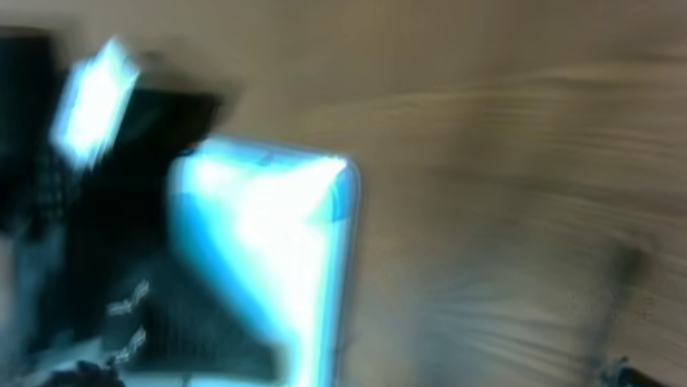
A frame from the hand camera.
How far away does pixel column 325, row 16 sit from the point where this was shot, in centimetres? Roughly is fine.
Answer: 72
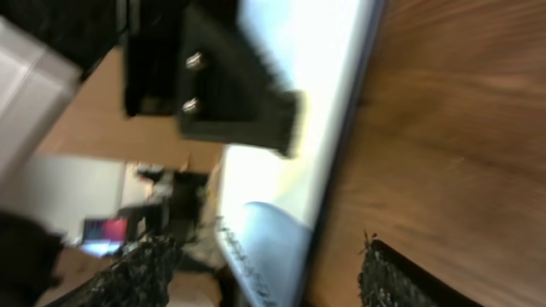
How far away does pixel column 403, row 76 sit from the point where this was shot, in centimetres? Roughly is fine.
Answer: 34
